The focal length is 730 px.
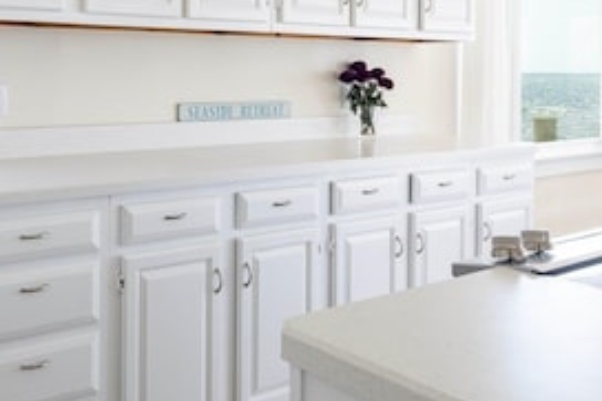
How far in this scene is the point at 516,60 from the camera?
15.3 ft

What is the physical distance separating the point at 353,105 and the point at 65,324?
2.05 metres

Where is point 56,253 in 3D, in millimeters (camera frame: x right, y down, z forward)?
(-672, 152, 1961)

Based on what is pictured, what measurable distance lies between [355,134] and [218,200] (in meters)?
1.50

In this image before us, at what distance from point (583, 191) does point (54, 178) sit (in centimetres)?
399

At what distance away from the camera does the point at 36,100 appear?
253cm

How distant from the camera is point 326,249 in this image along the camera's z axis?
2725 mm

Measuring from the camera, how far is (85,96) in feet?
8.77

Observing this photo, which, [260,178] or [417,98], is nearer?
[260,178]

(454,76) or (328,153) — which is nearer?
(328,153)

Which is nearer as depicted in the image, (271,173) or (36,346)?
(36,346)

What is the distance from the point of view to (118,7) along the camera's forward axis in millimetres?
2388

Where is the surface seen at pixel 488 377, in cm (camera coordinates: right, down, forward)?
(18, 17, 83)

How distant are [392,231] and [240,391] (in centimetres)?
86

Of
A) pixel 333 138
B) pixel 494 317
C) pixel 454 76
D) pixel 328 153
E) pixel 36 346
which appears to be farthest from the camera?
pixel 454 76

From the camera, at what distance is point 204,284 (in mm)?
2354

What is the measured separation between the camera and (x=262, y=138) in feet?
10.8

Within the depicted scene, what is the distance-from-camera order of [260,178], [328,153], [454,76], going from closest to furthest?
[260,178], [328,153], [454,76]

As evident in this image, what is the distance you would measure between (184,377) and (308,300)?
55cm

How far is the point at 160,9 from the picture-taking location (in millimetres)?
2510

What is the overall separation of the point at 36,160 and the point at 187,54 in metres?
0.86

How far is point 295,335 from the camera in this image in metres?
0.93

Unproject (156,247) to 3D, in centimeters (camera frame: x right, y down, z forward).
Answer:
(-44, 14, 220)
